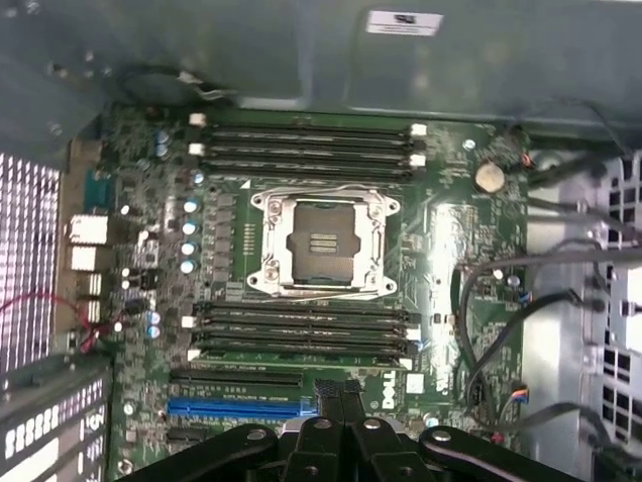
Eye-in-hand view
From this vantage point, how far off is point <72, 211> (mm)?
254 millimetres.
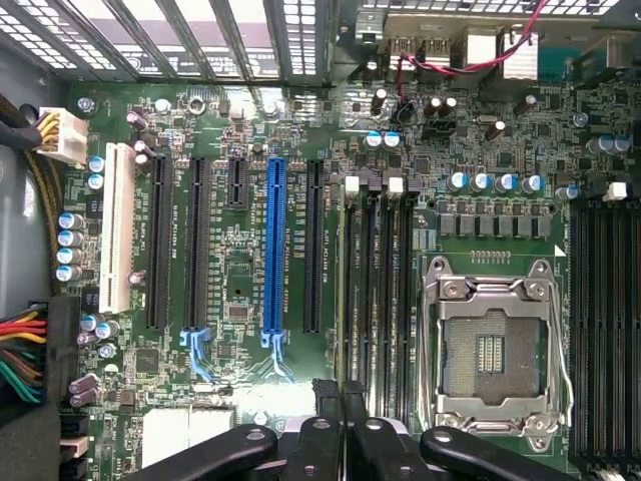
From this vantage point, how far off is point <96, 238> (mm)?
213 millimetres.
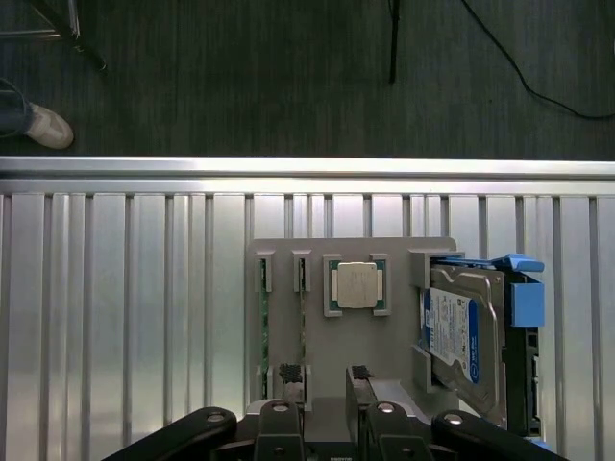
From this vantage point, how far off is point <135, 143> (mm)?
1201 millimetres.
